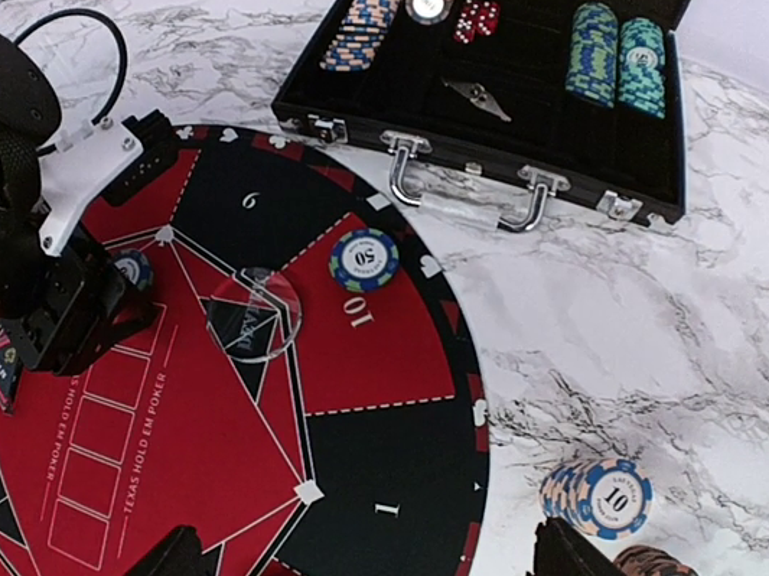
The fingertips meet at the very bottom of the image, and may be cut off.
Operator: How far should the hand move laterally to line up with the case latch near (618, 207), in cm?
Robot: Around 16.5 centimeters to the right.
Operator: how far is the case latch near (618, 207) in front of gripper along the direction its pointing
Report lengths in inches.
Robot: Around 9.0 inches to go.
